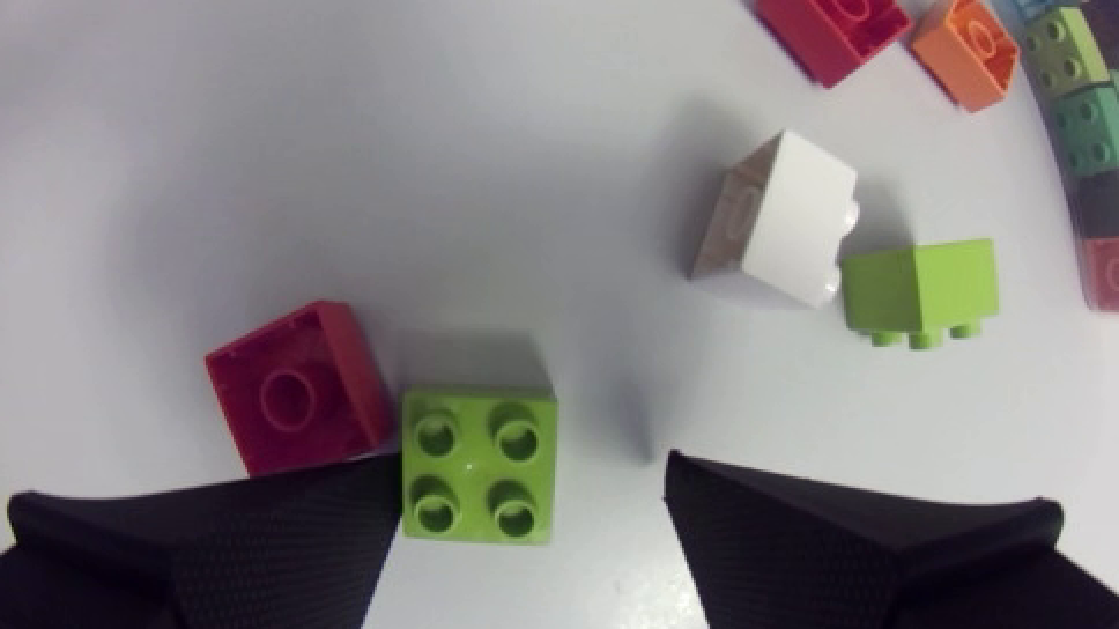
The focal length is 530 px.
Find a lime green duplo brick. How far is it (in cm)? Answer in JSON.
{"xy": [479, 433], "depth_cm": 10.2}
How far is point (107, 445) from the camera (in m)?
0.118
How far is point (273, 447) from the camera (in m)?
0.103
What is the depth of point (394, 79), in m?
0.119
